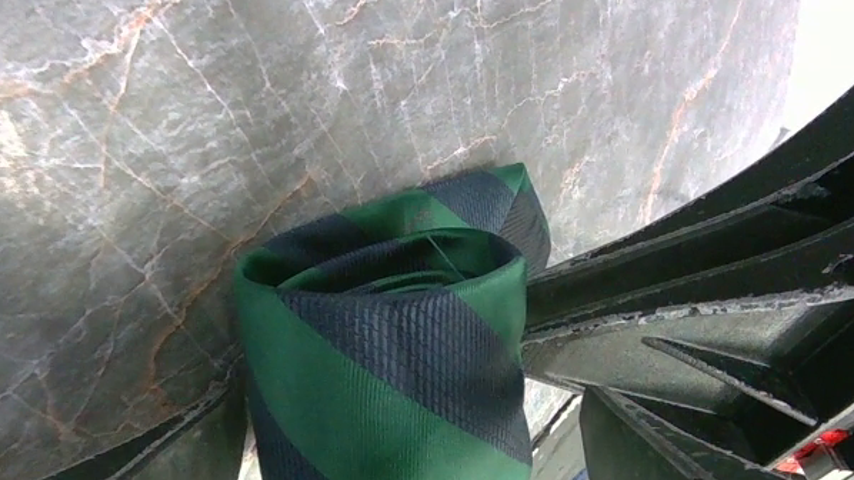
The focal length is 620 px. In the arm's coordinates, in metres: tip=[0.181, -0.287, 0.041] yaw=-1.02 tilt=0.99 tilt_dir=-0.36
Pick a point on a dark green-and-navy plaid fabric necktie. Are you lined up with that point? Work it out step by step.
Dark green-and-navy plaid fabric necktie: at (419, 455)
Where the gripper would land, going straight down: (410, 399)
Offset right in the picture ≈ -0.021 m
Offset up in the picture ≈ 0.002 m
Picture right, in the arm's axes = (cos(yaw), sin(yaw)) = (cos(-1.02), sin(-1.02)) = (0.523, -0.852)
Picture up, in the arm's axes = (-sin(yaw), cos(yaw)) = (0.852, 0.523)
Move = offset right × picture right + offset up × picture up = -0.021 × (0.523, -0.852) + 0.002 × (0.852, 0.523) = (-0.009, 0.019) m
New position = tip + move = (0.181, -0.287) + (-0.009, 0.019) = (0.172, -0.268) m
Distance to move = √((-0.009)² + 0.019²) = 0.021 m
Lined up (within 0.02 m)? 0.021 ≥ 0.02, so no
